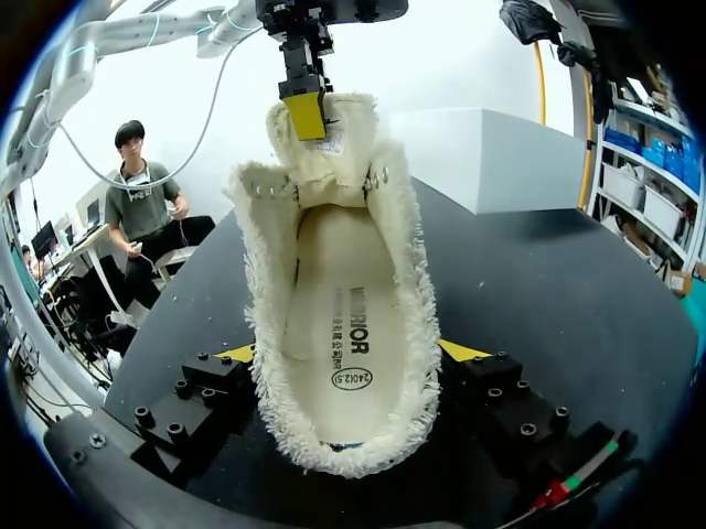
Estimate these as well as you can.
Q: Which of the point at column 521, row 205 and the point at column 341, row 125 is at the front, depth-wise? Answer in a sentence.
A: The point at column 341, row 125 is in front.
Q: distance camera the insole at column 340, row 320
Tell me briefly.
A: About 11.7 cm from the camera.
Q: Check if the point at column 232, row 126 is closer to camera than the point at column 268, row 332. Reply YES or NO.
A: NO
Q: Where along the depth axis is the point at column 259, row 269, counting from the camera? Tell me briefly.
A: Close to 10.0 cm.
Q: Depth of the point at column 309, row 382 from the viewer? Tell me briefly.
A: Roughly 9.0 cm from the viewpoint.
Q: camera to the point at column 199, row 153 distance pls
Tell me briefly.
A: Somewhere near 123.3 cm.
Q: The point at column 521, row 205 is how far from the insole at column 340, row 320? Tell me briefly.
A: 32.2 cm
